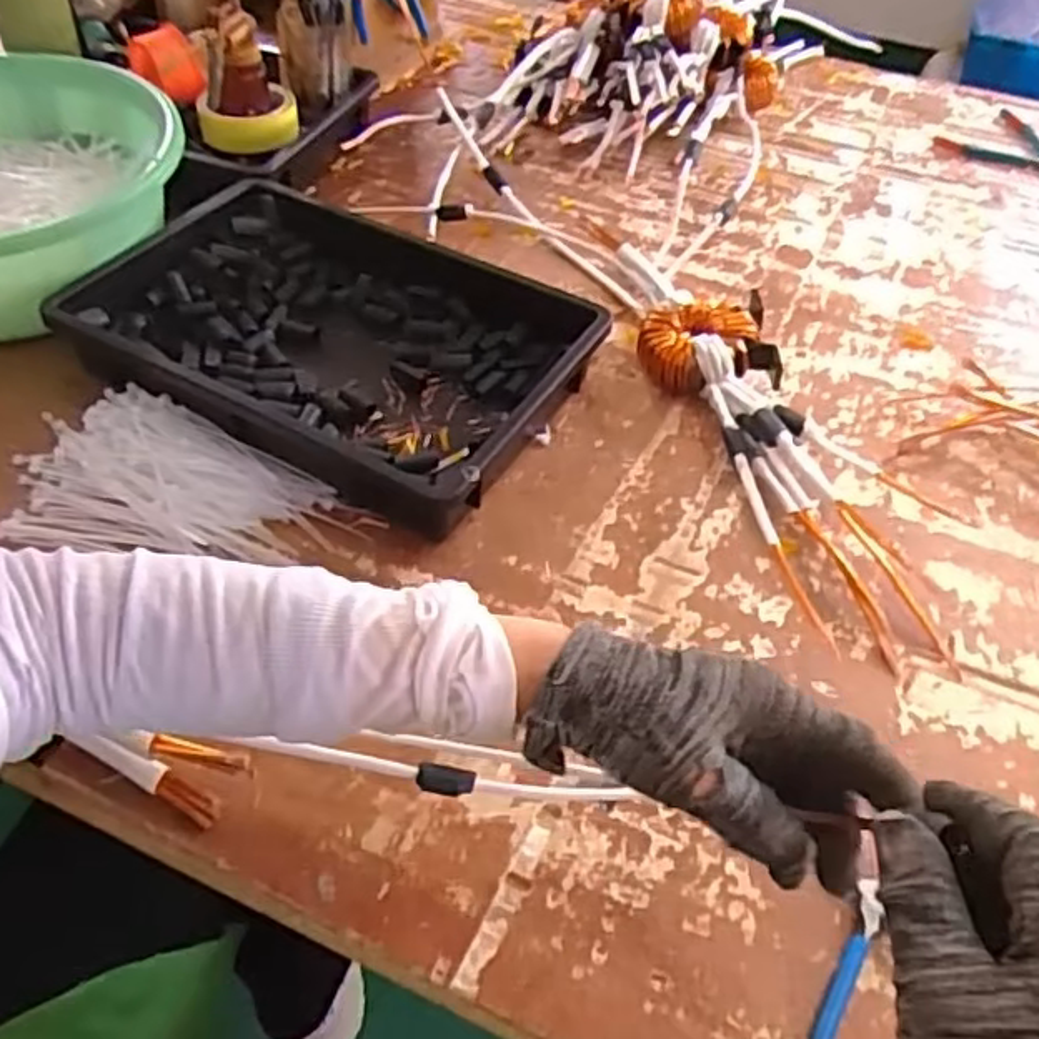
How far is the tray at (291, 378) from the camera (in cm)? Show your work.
Endpoints: (44, 308), (610, 329)
Actual span: about 44.3 cm
Span in pixels = sqrt((610 - 44)^2 + (329 - 308)^2) = 566 px
Focal length: about 950 px
Depth = focal length * actual span / span in pixels = 950 * 44.3 / 566 = 74.4 cm
